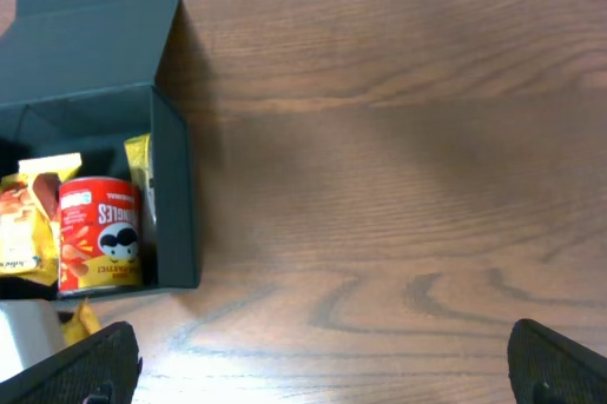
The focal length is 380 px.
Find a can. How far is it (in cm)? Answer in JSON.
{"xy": [99, 199], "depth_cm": 33.0}
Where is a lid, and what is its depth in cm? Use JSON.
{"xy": [78, 46], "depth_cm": 38.4}
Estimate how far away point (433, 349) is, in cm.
35.5
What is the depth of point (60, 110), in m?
0.35
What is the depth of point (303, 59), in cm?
42.5
